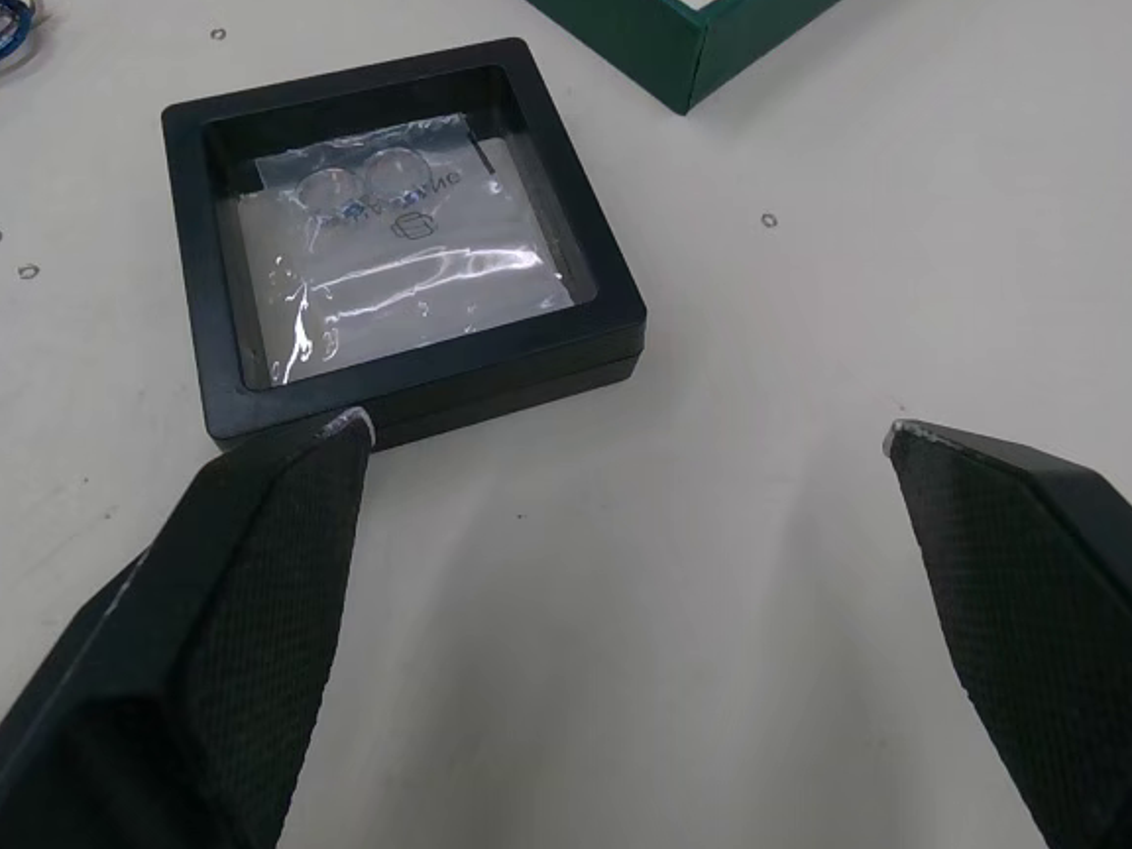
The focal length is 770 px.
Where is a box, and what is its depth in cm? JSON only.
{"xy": [399, 246], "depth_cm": 14.0}
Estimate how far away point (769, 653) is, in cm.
11.9
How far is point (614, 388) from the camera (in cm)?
13.7
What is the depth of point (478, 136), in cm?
15.2
